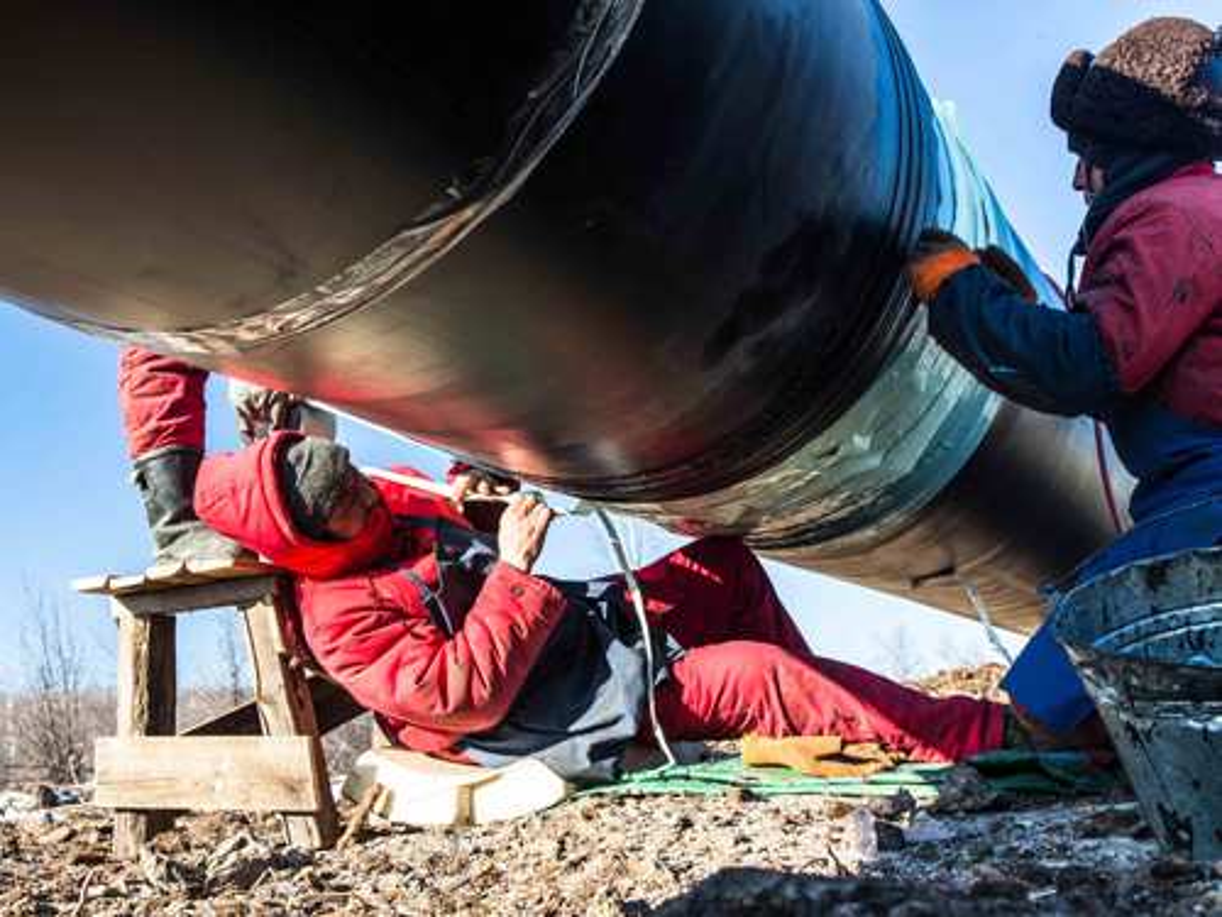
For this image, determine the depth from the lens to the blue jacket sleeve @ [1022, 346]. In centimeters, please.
The distance between the lens and the blue jacket sleeve @ [1022, 346] is 184.1 cm.
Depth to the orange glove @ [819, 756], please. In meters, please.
Along the camera's viewing axis, the orange glove @ [819, 756] is 2.426 m out.
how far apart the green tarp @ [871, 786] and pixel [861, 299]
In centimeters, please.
distance from the green tarp @ [871, 786] to pixel [861, 299] is roughly 89.0 cm
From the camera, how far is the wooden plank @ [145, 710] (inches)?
The camera sees the wooden plank @ [145, 710] at a depth of 98.6 in.
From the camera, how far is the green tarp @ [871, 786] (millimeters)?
The camera sees the green tarp @ [871, 786] at a depth of 2251 mm.
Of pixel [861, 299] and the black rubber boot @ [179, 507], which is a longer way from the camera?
Of pixel [861, 299] and the black rubber boot @ [179, 507], the one with the larger depth is the black rubber boot @ [179, 507].
